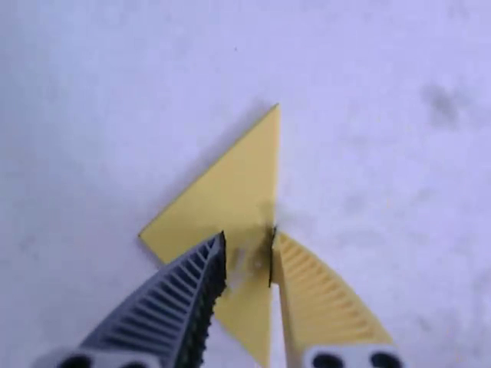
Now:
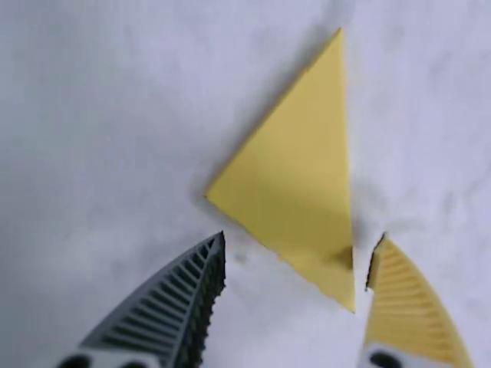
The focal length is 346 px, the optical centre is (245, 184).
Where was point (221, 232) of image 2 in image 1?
moved
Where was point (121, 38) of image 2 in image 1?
out of view
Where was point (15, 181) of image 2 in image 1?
out of view
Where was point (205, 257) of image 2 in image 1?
on the gripper
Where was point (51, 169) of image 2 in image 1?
out of view
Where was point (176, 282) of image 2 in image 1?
on the gripper
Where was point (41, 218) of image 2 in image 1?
out of view
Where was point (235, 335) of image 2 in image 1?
out of view
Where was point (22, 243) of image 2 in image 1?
out of view
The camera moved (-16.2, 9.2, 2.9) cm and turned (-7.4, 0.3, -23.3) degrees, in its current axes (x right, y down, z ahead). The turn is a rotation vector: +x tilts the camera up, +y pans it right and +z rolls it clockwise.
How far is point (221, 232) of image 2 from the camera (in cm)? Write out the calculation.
Match in image 1: it moved, so can't triangulate
Depth: about 12.1 cm
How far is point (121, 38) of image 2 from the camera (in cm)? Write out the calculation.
Match in image 1: out of view, so can't triangulate
Depth: about 12.0 cm
